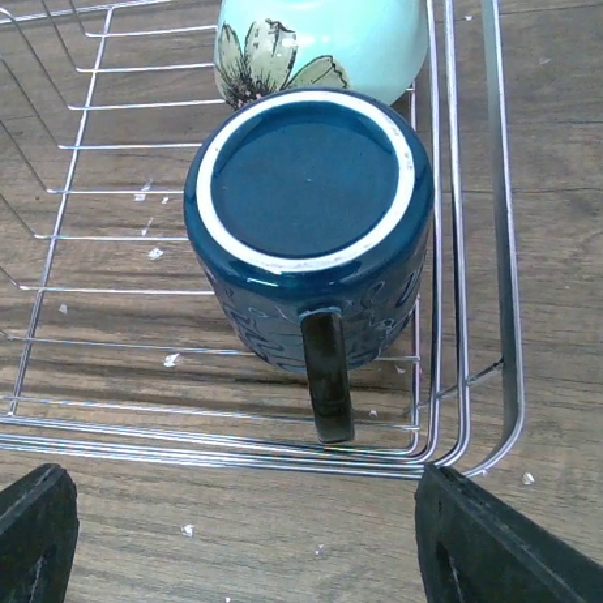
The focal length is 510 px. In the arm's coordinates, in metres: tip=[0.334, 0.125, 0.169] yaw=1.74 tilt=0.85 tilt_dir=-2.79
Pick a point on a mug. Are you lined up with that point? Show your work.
Mug: at (366, 46)
Spot straight below the gripper: (314, 512)
Gap right in the image: about 0.041 m
Gap up in the image: about 0.206 m
Image right, in the arm's axes = (cos(yaw), sin(yaw)) = (cos(1.74), sin(1.74)) = (-0.168, 0.986)
Image up, in the arm's axes = (-sin(yaw), cos(yaw)) = (-0.986, -0.168)
Move = gap right * image right + gap up * image up = 0.041 * (-0.168, 0.986) + 0.206 * (-0.986, -0.168) = (-0.210, 0.006) m
Goal = tip + move = (0.334, 0.125) + (-0.210, 0.006) = (0.124, 0.131) m
Distance to move = sqrt((-0.210)^2 + 0.006^2) = 0.210 m
Lined up (within 0.02 m)? 0.210 >= 0.02, so no
